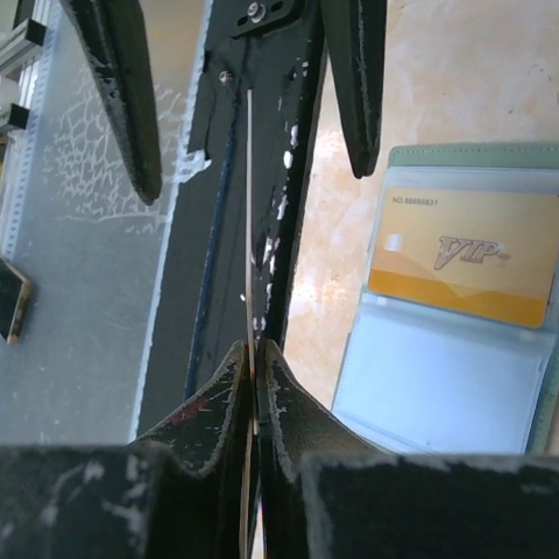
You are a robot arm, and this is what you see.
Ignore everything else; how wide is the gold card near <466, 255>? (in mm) 54
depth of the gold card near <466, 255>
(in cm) 22.3
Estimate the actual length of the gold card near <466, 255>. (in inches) 3.3
